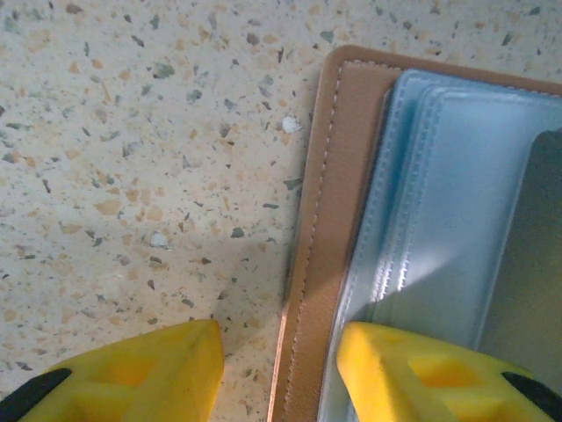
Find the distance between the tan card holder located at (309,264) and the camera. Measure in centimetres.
~8.2 centimeters.
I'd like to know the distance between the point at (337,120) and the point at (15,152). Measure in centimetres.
~7.1 centimeters.
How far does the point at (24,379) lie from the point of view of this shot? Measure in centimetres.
~8.7 centimeters.
